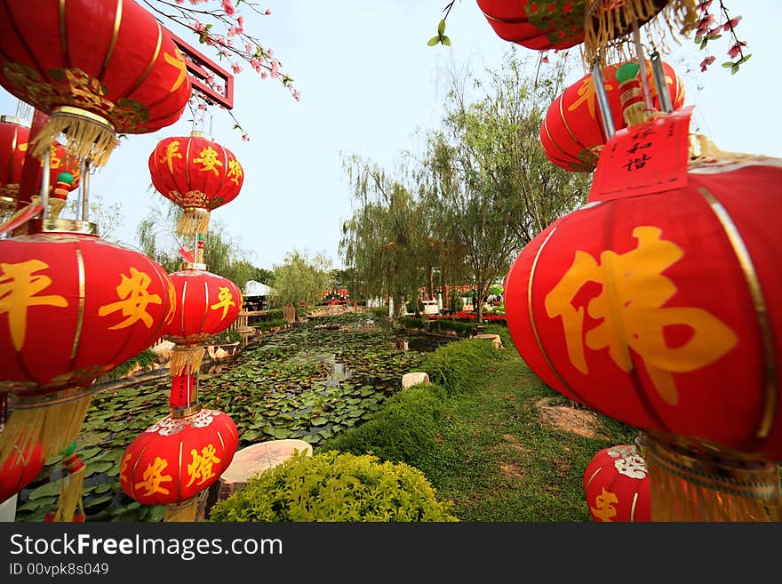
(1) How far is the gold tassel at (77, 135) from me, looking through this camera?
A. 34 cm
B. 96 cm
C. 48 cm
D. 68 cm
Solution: D.
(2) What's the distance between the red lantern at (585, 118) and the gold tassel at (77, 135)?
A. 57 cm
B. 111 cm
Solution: B.
